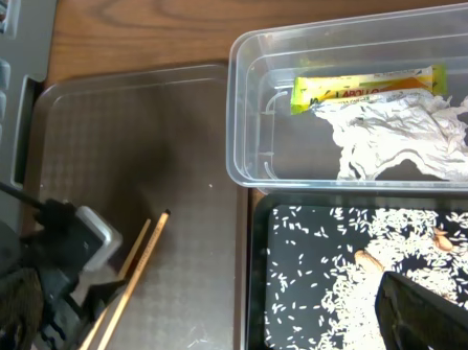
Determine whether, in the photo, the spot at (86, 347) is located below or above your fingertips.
below
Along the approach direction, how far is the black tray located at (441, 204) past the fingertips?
19.9 cm
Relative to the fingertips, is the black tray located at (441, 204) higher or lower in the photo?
higher
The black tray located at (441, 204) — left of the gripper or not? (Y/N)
N
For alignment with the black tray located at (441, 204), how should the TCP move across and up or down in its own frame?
right by 21.5 cm / down by 8.0 cm
